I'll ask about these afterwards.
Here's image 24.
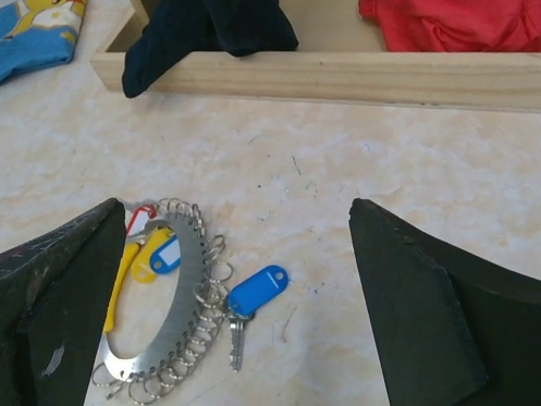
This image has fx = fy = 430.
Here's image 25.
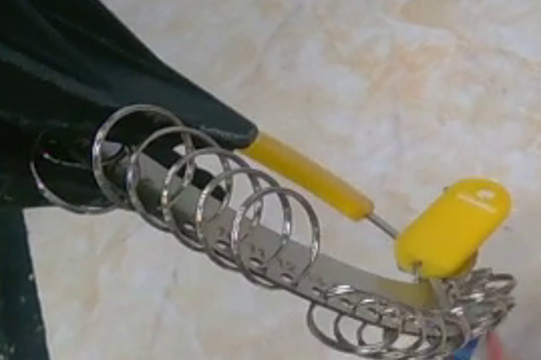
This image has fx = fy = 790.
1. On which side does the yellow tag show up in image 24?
Left
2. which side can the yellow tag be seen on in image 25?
Right
